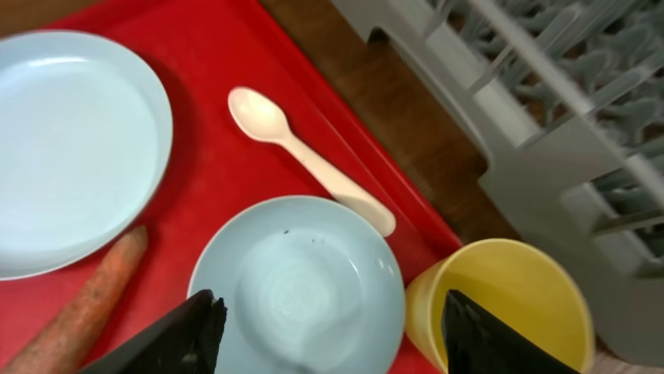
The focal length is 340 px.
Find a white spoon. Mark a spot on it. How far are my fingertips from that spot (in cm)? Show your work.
Where the fingertips would meet: at (329, 307), depth ~ 9.5 cm
White spoon: at (259, 115), depth ~ 25.7 cm
Ahead = object depth - fingertip depth = 25.7 - 9.5 = 16.2 cm
Right of the fingertips ~ -5.5 cm
Down from the fingertips ~ -8.9 cm
Straight-line distance = sqrt(ahead**2 + right**2 + down**2) = sqrt(16.2**2 + (-5.5)**2 + (-8.9)**2) = 19.3 cm
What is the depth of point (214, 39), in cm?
28.6
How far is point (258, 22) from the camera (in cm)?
28.4
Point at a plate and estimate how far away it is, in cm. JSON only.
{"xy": [298, 265], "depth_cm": 23.2}
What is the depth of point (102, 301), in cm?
20.1
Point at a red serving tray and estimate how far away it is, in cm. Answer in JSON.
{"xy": [213, 45], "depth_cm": 28.4}
